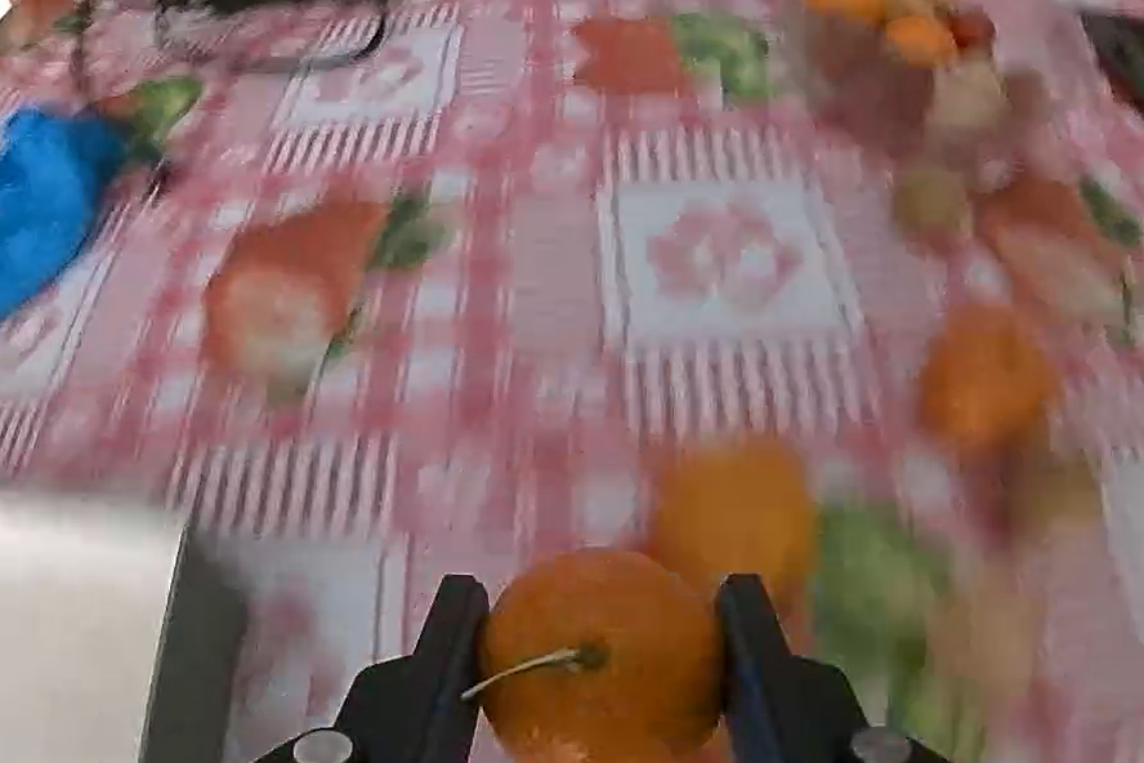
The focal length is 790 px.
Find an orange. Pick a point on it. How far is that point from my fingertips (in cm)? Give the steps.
Where the fingertips would meet: at (595, 606), depth: about 13.1 cm
Orange: at (600, 688), depth: about 8.9 cm
Ahead = object depth - fingertip depth = 8.9 - 13.1 = -4.2 cm
Right of the fingertips: about 0.1 cm
Down from the fingertips: about -0.1 cm
Distance = sqrt(ahead^2 + right^2 + down^2) = sqrt((-4.2)^2 + 0.1^2 + (-0.1)^2) = 4.2 cm
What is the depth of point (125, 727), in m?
0.152
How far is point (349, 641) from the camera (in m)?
0.170
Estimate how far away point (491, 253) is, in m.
0.239
